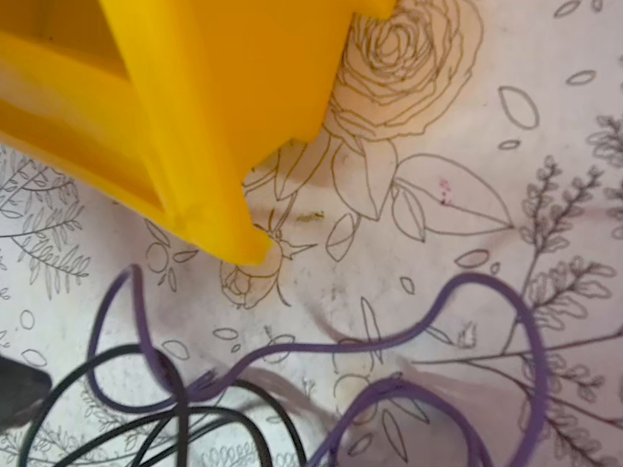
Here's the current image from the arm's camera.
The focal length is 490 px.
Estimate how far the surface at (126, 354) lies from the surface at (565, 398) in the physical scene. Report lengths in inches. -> roughly 4.3 in
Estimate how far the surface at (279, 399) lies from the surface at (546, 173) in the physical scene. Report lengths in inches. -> roughly 2.9 in
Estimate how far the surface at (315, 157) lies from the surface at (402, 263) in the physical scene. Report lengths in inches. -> roughly 1.2 in
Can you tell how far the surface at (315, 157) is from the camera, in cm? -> roughly 11.5 cm
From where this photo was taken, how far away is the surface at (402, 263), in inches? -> roughly 4.1 in
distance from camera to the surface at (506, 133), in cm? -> roughly 9.7 cm
